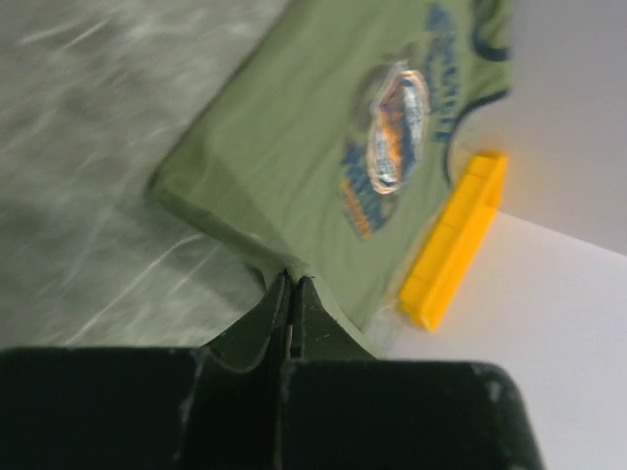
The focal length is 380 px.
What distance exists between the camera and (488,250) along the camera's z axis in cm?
96.4

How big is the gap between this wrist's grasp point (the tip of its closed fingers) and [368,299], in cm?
48.2

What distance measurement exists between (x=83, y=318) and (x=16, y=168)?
0.092 m

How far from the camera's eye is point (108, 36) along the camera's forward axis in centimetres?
16.8

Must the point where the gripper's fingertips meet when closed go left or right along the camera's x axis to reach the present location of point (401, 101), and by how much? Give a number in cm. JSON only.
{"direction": "right", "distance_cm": 10.5}

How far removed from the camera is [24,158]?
16.0cm

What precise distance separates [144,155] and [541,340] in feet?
3.029

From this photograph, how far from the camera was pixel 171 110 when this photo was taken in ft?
0.678

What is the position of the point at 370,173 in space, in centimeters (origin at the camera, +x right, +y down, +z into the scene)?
(6.7, -7.3, 43.9)

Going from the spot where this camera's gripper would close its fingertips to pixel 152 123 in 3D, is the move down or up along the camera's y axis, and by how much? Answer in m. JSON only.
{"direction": "up", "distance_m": 0.078}

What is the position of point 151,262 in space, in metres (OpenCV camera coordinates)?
(-0.100, 0.016, 0.237)

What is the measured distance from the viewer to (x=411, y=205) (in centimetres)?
60.0

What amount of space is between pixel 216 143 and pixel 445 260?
0.598 m

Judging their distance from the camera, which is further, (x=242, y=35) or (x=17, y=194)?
(x=242, y=35)

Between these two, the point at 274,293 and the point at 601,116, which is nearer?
the point at 274,293

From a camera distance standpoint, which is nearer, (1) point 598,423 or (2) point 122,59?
(2) point 122,59

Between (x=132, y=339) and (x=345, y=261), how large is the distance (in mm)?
283

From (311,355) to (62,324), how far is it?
0.617ft

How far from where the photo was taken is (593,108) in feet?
1.892

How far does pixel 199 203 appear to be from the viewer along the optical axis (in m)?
0.246

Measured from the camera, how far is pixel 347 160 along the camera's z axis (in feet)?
1.241

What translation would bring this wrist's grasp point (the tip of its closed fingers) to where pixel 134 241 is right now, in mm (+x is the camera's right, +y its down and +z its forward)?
(-97, -15, 71)

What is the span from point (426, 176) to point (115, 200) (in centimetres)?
49.7

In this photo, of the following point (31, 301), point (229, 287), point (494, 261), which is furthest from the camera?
point (494, 261)

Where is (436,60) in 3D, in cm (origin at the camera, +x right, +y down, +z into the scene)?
(14.9, -21.2, 45.6)

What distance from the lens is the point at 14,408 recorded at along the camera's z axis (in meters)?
0.031

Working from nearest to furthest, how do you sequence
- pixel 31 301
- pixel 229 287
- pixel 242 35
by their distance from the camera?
pixel 31 301 < pixel 242 35 < pixel 229 287
